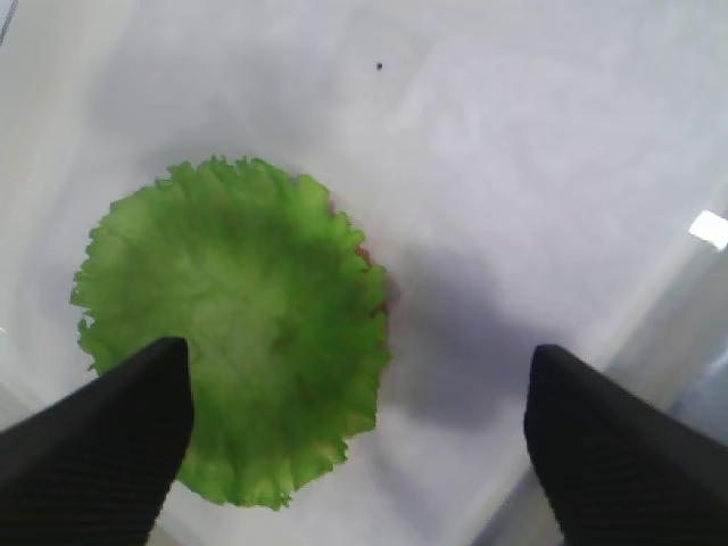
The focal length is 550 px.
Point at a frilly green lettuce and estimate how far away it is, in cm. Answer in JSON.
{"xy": [225, 256], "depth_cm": 18.2}
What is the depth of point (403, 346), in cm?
18.5
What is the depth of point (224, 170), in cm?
17.7
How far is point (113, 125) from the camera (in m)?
0.213
